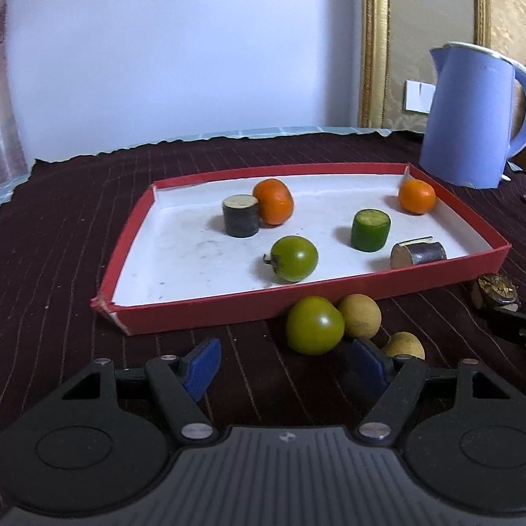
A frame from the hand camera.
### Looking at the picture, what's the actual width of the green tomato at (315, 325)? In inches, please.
About 1.3 in.

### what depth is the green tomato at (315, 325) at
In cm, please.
About 16.4 cm.

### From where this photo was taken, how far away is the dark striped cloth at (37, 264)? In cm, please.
About 24.1 cm.

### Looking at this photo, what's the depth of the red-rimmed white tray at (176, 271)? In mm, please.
About 234 mm.

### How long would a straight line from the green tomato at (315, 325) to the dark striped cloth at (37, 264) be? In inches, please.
About 11.6 in.

